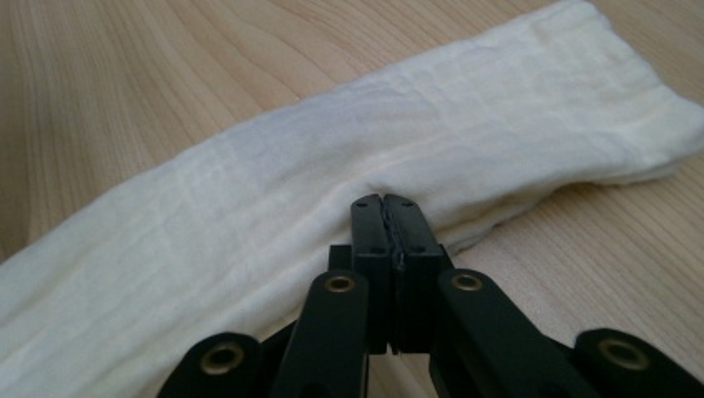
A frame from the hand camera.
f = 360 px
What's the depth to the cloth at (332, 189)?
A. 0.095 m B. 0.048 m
A
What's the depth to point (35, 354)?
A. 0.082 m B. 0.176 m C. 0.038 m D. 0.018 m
A
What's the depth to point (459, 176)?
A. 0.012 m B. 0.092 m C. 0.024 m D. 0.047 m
B
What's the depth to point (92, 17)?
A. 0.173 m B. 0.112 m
A
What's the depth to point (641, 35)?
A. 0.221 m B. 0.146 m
B
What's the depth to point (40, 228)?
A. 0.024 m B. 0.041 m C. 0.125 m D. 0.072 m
C
